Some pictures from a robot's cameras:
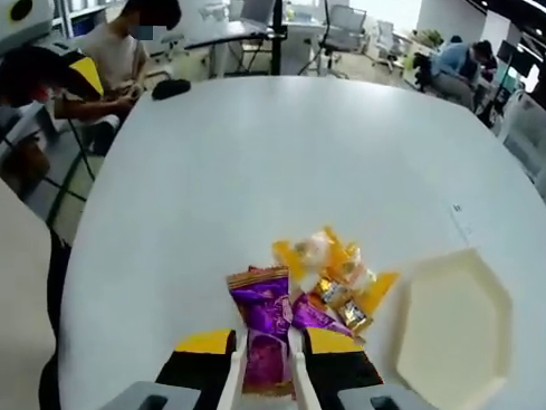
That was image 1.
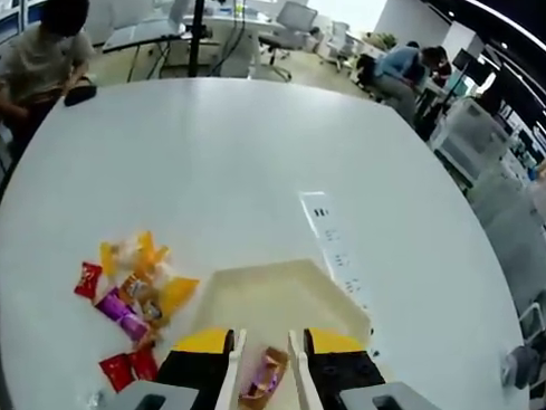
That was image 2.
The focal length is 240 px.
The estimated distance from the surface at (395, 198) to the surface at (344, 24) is 417 centimetres.
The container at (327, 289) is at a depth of 27 centimetres.
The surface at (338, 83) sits 301 centimetres from the camera.
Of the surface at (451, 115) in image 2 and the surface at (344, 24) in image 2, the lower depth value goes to the surface at (451, 115) in image 2.
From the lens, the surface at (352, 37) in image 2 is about 303 centimetres away.
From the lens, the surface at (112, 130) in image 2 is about 38 centimetres away.
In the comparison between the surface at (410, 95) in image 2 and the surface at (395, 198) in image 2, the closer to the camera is the surface at (395, 198) in image 2.
